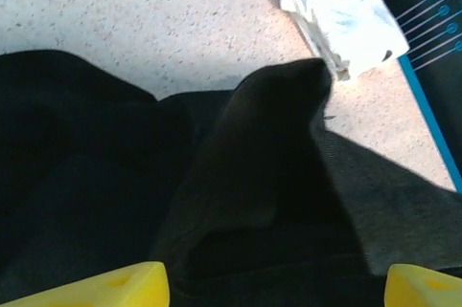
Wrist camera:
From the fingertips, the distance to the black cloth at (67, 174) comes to 18.5cm.
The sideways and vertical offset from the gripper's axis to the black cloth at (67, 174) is 12.8cm to the left and 4.6cm down.
